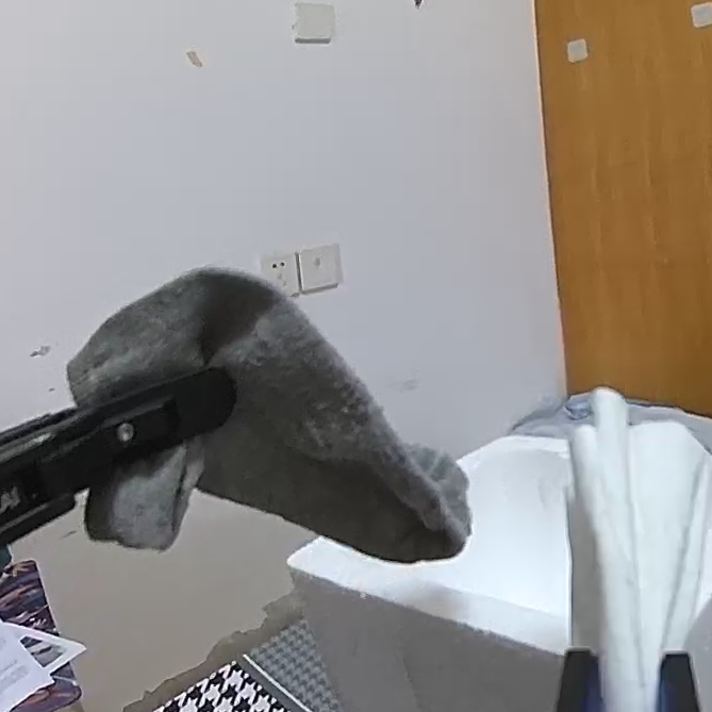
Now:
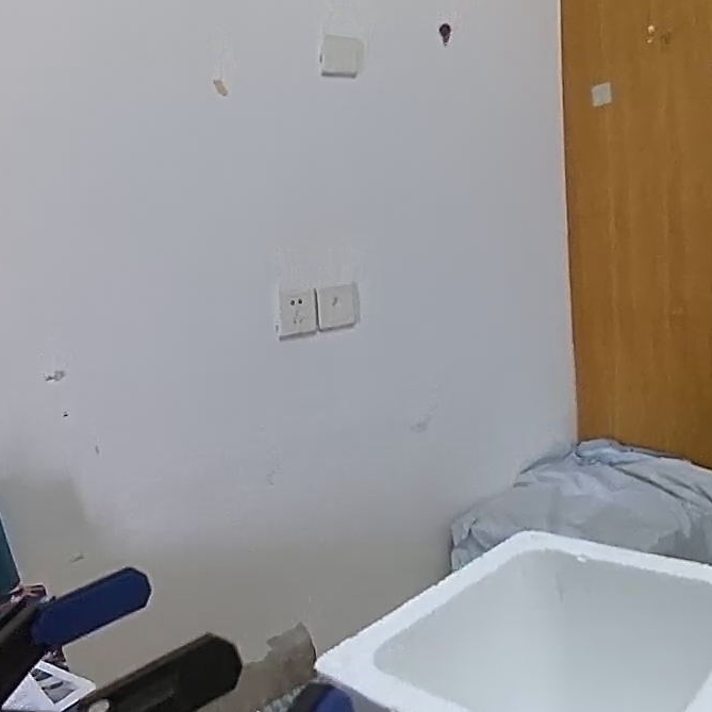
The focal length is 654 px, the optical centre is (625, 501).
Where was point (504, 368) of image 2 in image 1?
[491, 325]
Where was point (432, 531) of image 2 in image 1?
hidden
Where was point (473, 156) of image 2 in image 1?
[450, 116]
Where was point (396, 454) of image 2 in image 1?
[385, 414]
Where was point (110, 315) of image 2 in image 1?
[92, 288]
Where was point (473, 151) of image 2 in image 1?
[450, 111]
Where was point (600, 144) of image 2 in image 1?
[578, 99]
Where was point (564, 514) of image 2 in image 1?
hidden
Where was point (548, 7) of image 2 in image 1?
out of view
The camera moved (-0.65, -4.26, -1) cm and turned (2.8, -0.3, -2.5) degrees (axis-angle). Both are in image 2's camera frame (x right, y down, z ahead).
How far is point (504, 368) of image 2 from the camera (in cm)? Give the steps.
Match in image 1: (491, 325)
Lens distortion: too large to triangulate
Depth by eye ≈ 156.0 cm
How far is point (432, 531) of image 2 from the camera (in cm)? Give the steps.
Match in image 1: hidden, so can't triangulate
Depth by eye ≈ 147.3 cm
